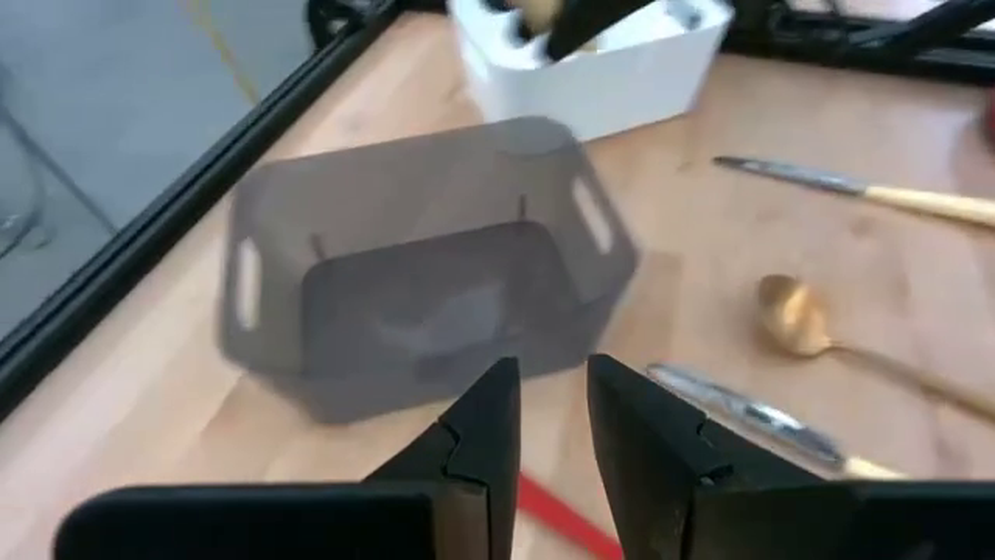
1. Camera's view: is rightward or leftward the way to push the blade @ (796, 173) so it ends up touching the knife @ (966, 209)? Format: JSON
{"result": "rightward"}
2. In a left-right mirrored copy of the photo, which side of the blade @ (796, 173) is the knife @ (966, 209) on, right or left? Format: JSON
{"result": "left"}
